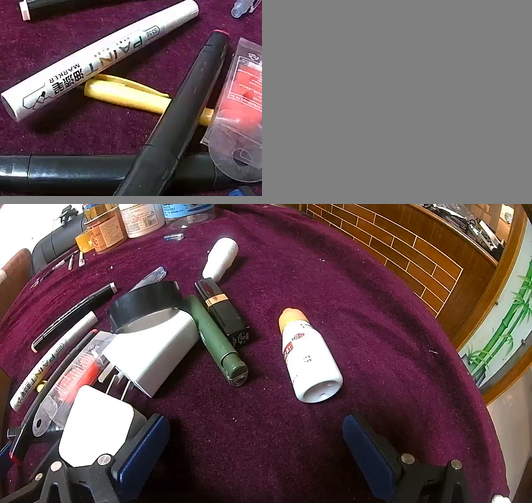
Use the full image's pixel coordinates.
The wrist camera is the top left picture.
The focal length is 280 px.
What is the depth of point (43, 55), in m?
0.160
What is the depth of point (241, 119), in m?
0.108
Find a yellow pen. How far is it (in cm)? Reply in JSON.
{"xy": [127, 94], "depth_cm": 13.2}
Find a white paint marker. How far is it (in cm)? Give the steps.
Pixel: (100, 60)
Endpoints: (93, 42), (107, 68)
Apparent size = sqrt((107 - 93)^2 + (68 - 42)^2) = 30 px
Real size: about 1.4 cm
Distance from the camera = focal length * real size / apparent size = 280 * 1.4 / 30 = 13.1 cm
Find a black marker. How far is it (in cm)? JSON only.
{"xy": [173, 131], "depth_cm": 10.1}
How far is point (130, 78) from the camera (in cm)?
14.8
